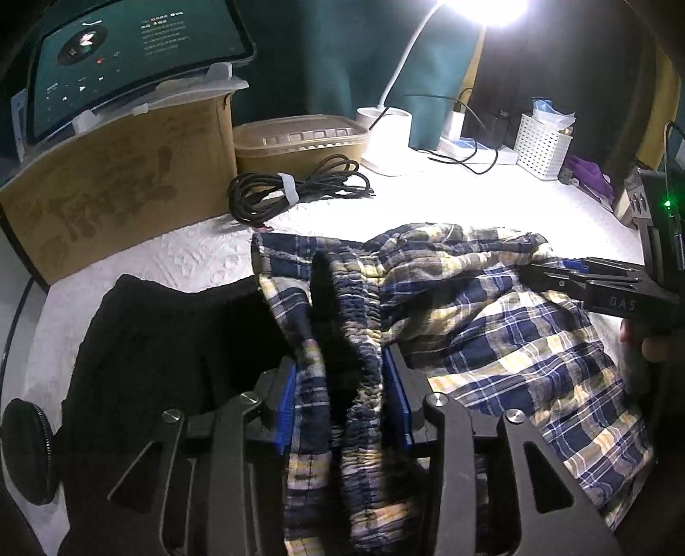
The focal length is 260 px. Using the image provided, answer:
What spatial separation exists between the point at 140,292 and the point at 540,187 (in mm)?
599

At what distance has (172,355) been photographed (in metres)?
0.124

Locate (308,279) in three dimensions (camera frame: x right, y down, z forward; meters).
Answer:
(-0.015, -0.002, 0.123)

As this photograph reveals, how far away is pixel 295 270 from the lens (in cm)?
12.4

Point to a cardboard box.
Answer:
(120, 188)

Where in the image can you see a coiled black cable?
(301, 188)

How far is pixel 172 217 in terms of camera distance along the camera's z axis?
0.706 ft

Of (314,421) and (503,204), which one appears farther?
(503,204)

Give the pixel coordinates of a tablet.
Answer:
[129,56]

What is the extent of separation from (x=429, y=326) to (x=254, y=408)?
0.289 ft

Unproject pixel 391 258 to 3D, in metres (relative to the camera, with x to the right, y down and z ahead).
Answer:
(0.023, -0.012, 0.120)

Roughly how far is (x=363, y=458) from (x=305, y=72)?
38.6cm

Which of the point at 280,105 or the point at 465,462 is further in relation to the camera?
the point at 280,105

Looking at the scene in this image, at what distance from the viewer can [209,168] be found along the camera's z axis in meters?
0.203

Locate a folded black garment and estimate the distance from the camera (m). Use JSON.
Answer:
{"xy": [163, 342], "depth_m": 0.127}

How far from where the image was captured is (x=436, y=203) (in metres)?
0.285

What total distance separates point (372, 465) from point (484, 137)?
53.4 cm

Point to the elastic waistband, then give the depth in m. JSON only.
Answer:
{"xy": [364, 325], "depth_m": 0.104}

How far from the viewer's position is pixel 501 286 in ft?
0.495

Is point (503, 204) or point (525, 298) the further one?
point (503, 204)

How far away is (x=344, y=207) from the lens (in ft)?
0.863

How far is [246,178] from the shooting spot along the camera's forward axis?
223 millimetres

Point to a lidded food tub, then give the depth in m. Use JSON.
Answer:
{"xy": [300, 141], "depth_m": 0.244}
